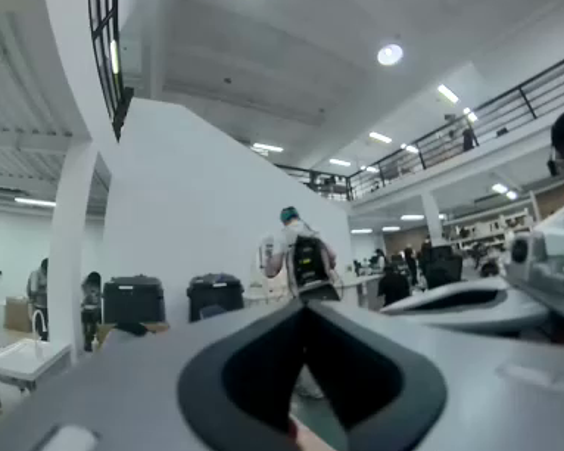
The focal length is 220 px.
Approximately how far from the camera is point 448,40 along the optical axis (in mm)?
3435

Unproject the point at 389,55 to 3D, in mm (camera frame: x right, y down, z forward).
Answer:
(2240, -3529, 3505)

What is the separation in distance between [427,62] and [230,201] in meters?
5.958

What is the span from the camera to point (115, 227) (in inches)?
101.13

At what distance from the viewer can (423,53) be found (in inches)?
158.45

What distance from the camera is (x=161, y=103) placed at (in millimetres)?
3062

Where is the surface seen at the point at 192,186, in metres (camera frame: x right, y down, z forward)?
(-1.327, -0.549, 3.131)

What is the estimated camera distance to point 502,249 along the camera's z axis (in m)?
3.339

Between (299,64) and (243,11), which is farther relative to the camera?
(299,64)

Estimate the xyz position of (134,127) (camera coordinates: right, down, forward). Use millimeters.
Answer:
(-2248, -1393, 2827)

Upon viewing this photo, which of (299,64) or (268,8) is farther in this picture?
(299,64)

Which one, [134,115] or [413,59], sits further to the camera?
[413,59]

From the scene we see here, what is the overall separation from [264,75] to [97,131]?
509.1cm

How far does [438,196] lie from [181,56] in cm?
776.3

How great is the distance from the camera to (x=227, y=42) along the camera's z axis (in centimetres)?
430.9

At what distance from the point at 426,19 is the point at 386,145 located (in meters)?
5.064

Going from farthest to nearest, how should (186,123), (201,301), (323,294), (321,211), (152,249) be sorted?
(321,211)
(186,123)
(152,249)
(201,301)
(323,294)

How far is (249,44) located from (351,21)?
101.19 inches

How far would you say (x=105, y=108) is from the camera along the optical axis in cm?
187.2

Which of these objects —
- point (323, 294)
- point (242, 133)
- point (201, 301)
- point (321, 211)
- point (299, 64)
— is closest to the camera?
point (323, 294)

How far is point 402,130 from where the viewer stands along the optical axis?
703.2 cm

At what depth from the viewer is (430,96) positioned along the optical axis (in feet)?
17.392

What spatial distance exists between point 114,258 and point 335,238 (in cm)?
360.6
